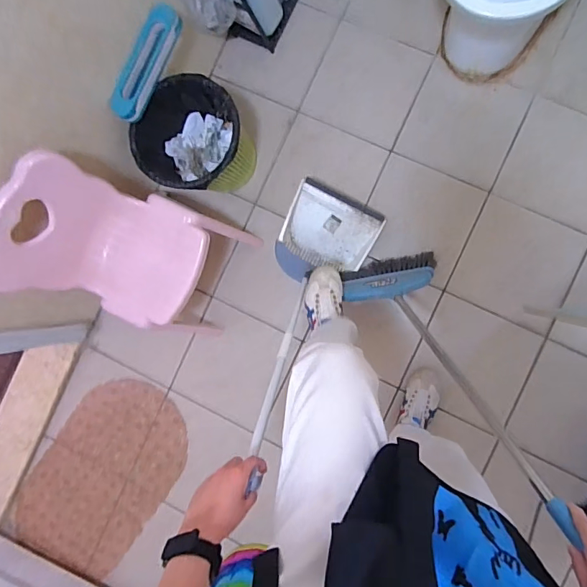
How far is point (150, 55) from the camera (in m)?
1.004
